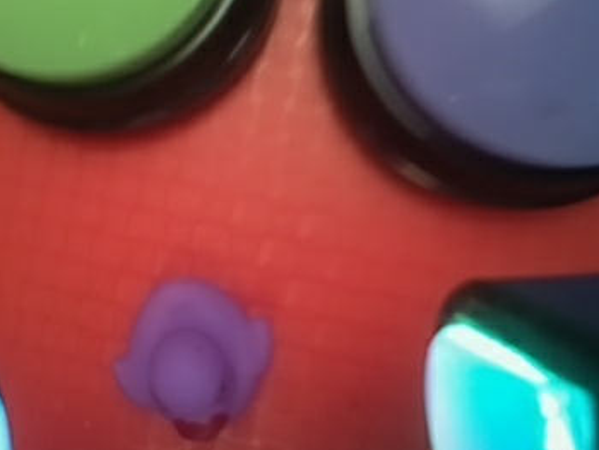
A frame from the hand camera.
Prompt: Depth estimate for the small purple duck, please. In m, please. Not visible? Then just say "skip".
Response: around 0.118 m

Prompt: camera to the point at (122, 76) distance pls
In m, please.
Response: around 0.113 m

